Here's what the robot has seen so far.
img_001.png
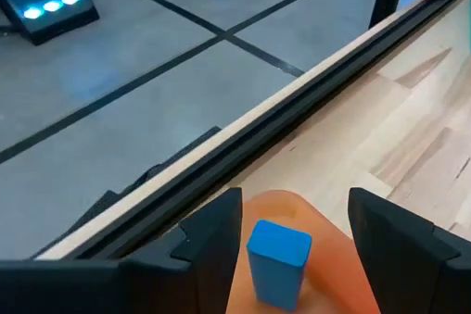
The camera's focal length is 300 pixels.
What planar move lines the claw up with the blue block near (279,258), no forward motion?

0.6 cm left, 2.7 cm down

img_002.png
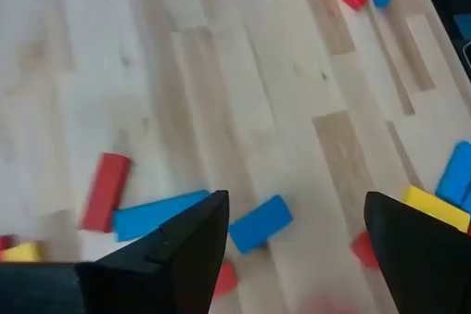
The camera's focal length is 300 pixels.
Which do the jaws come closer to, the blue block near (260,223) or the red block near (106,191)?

the blue block

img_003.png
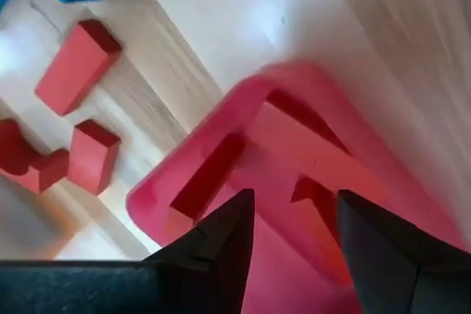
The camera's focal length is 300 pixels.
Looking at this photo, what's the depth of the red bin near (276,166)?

around 20.2 cm

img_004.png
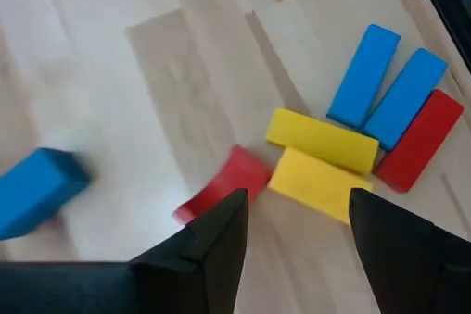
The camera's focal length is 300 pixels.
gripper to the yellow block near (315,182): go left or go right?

right

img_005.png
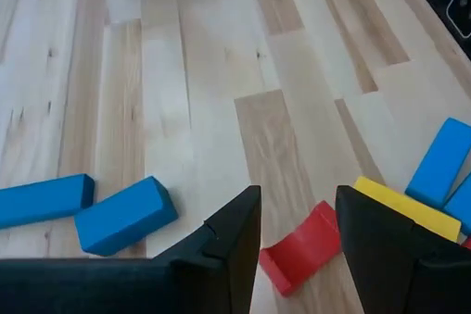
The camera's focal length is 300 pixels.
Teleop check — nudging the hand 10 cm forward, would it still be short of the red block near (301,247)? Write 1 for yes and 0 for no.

0

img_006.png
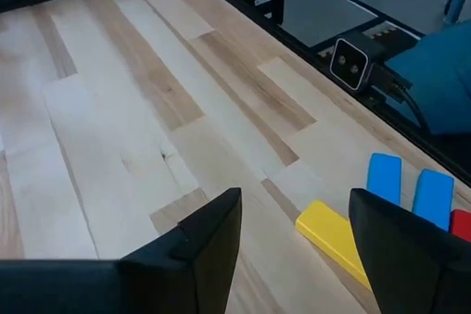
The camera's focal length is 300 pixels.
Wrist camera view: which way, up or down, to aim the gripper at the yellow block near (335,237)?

down

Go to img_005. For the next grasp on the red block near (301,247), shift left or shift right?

right

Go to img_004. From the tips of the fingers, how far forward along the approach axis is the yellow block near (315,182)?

around 7.2 cm

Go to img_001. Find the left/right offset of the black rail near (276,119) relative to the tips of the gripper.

0.5 cm left

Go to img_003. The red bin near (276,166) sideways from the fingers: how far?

0.6 cm left

